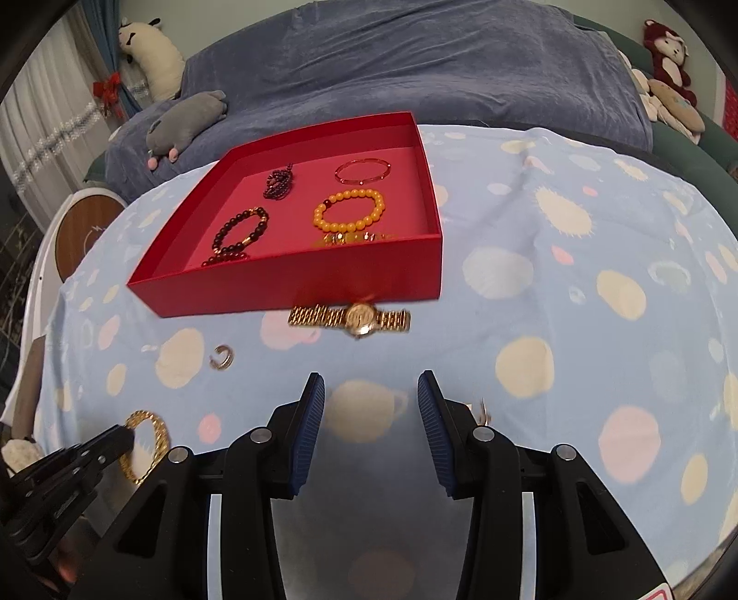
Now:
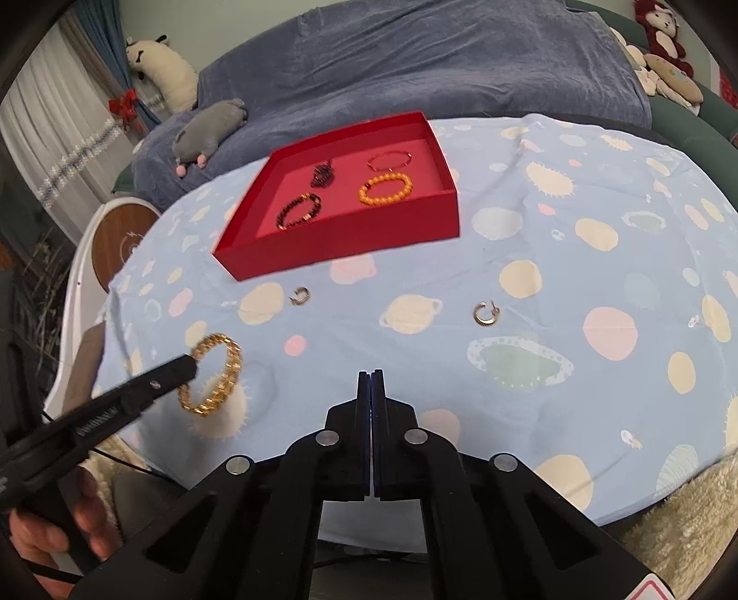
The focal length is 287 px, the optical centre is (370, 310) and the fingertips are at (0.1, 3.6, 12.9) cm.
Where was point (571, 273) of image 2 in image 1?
[591, 357]
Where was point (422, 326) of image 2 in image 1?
[374, 434]
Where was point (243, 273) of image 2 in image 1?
[166, 310]
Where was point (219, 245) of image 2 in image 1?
[134, 275]
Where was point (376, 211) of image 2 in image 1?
[330, 252]
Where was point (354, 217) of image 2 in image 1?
[297, 257]
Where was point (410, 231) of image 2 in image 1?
[373, 284]
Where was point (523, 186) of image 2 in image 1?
[533, 218]
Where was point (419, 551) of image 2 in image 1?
out of view
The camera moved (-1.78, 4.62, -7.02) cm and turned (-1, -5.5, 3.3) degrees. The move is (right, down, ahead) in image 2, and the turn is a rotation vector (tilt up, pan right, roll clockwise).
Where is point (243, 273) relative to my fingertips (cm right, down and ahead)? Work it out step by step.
Same point in image 1: (166, 310)
Lens distortion: too large to triangulate
Depth ~ 28.4 cm
Right of the camera ~ -13.6 cm
Down from the camera ~ -4.0 cm
Offset = (right, down, depth) - fingertips = (-13.6, -4.0, 28.4) - (0.1, 3.6, 12.9) = (-13.7, -7.6, 15.5) cm
Between the fingers? no
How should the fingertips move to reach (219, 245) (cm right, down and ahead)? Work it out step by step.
Same point in image 1: (134, 275)
Lens distortion: too large to triangulate
Depth ~ 26.9 cm
Right of the camera ~ -16.1 cm
Down from the camera ~ -6.9 cm
Offset = (right, down, depth) - fingertips = (-16.1, -6.9, 26.9) - (0.1, 3.6, 12.9) = (-16.2, -10.5, 14.0) cm
Between the fingers? no
